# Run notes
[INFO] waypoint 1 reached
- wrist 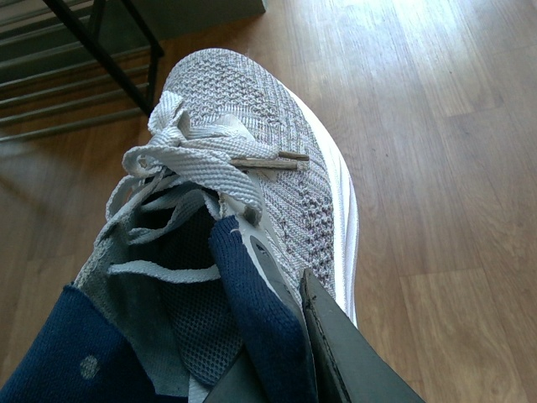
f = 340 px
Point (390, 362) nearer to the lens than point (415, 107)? Yes.
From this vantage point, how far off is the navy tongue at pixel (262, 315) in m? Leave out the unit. 0.068
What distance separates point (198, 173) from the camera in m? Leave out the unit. 0.097
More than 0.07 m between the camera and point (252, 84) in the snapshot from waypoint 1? Yes.
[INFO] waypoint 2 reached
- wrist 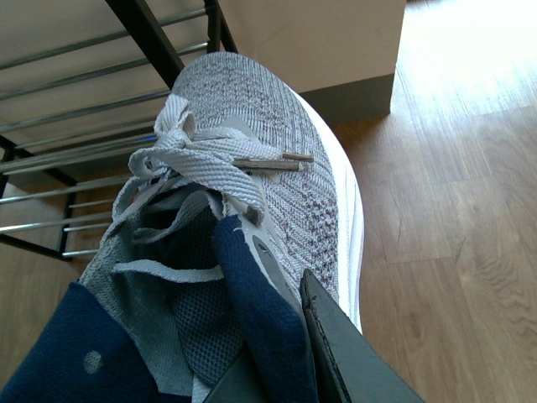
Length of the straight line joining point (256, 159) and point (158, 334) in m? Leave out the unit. 0.070
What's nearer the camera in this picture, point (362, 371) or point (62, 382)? point (362, 371)
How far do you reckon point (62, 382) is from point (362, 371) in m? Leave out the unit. 0.078
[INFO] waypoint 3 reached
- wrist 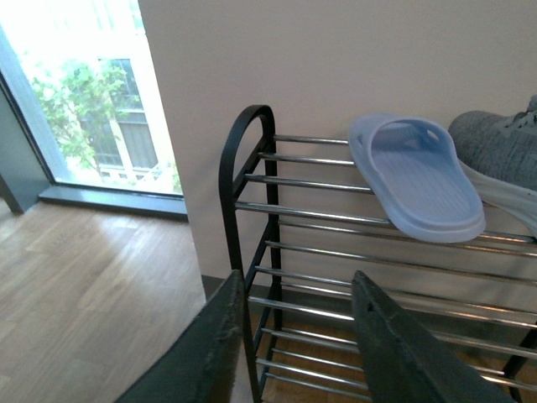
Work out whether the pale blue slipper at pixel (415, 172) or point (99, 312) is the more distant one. point (99, 312)
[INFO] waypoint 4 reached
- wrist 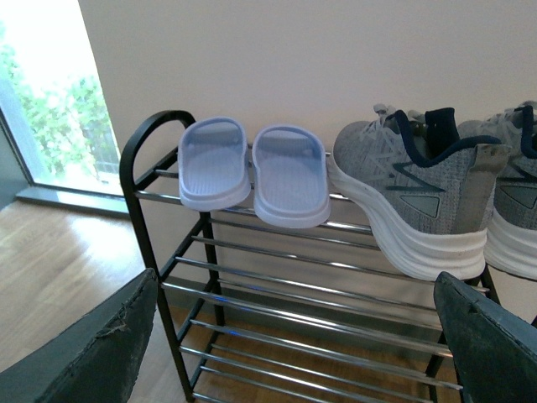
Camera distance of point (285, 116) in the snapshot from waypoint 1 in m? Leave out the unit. 0.162
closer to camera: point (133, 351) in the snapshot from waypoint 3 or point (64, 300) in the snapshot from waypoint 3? point (133, 351) in the snapshot from waypoint 3
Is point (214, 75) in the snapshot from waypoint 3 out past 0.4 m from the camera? Yes.
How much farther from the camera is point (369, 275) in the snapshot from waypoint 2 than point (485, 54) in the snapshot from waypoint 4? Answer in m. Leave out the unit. 0.142
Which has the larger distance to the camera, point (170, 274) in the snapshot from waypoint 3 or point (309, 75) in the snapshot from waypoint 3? point (170, 274) in the snapshot from waypoint 3
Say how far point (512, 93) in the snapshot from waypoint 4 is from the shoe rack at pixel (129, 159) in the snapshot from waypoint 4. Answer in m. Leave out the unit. 0.522
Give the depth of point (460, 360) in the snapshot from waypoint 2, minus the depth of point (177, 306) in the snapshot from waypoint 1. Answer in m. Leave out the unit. 0.372
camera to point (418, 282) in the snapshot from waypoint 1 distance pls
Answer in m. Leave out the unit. 0.499
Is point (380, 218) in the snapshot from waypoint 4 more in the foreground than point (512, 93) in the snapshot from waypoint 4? Yes.
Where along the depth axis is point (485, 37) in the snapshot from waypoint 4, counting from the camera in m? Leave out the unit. 0.429
